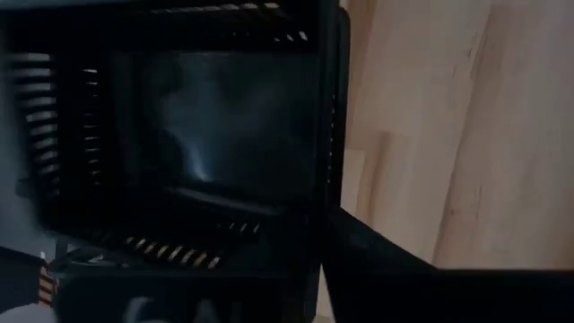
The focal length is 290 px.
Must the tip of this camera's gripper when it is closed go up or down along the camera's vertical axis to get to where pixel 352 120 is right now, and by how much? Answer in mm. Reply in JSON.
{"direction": "up", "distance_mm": 70}

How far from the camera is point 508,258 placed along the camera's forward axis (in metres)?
0.32

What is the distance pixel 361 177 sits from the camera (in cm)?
34.0

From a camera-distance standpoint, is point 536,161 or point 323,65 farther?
point 536,161

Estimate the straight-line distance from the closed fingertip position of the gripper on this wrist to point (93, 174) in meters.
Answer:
0.23

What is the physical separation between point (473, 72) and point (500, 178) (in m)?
0.12

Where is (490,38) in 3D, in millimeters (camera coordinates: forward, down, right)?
(301, -132, 211)

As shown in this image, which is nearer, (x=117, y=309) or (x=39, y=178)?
(x=117, y=309)

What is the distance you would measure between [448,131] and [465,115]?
2.3 centimetres

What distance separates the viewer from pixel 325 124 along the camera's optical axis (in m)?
0.11

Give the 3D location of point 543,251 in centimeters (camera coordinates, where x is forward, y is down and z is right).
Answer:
(31.3, 9.5, 27.7)

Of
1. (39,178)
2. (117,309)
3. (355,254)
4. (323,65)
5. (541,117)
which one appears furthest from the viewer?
(541,117)

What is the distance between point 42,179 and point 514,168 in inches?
17.40

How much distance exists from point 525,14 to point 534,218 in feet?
0.70

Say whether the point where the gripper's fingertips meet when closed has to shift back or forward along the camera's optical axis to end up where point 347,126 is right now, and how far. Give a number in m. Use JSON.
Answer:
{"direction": "forward", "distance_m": 0.227}

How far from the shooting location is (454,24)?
306 mm

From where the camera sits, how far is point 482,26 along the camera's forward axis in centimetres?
30.1

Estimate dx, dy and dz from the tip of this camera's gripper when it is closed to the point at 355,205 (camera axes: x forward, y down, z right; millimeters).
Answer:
(235, 29, 69)

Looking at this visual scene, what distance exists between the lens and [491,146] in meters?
0.31

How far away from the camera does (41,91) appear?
0.735ft

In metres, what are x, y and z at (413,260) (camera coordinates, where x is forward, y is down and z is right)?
(0.065, 0.021, 0.028)

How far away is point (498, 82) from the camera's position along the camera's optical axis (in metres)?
0.30

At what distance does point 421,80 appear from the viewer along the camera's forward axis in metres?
0.32

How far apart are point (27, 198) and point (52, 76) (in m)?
0.10

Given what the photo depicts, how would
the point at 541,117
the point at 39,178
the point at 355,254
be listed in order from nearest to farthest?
the point at 355,254
the point at 39,178
the point at 541,117

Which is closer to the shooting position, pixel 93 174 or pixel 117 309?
pixel 117 309

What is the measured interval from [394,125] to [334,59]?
241mm
